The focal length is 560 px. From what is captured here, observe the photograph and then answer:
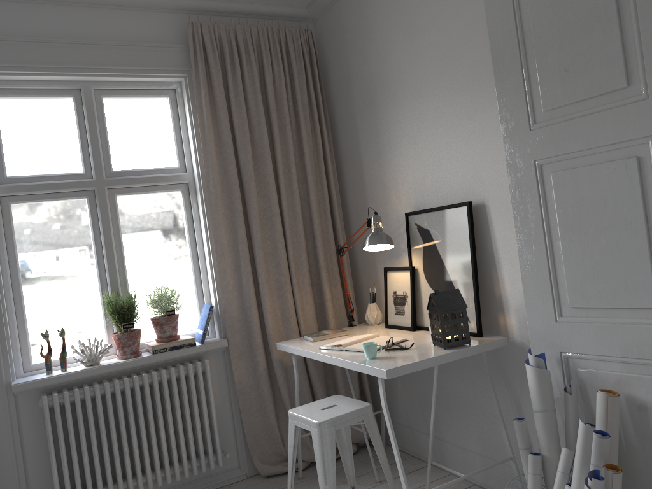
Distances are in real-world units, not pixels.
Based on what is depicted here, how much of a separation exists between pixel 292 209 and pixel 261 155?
14.7 inches

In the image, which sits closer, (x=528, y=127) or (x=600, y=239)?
(x=600, y=239)

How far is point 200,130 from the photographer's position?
321cm

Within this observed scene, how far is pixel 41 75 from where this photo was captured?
9.60ft

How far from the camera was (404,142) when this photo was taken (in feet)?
9.85

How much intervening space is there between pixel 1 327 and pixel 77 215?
0.69 m

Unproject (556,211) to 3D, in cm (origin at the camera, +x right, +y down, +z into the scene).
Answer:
(84, -11, 205)

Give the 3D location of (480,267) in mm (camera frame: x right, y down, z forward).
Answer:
(715, 117, 2614)

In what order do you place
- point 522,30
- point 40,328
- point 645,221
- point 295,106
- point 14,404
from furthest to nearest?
point 295,106 → point 40,328 → point 14,404 → point 522,30 → point 645,221

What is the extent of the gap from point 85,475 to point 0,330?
83 cm

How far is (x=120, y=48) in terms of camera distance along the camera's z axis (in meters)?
3.10

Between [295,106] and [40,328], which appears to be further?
[295,106]

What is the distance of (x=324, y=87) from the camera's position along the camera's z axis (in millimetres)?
3678

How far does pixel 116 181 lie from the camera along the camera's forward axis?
3132 millimetres

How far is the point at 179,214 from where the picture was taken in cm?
333

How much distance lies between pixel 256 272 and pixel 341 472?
123cm

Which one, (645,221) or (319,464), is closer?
(645,221)

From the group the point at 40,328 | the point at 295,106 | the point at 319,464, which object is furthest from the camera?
the point at 295,106

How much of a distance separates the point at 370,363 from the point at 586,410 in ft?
2.66

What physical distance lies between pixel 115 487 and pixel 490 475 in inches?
74.1

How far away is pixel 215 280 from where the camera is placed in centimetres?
327

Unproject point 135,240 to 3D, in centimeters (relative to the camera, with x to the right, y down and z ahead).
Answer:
(-108, -1, 321)

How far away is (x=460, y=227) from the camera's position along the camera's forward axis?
2.63m
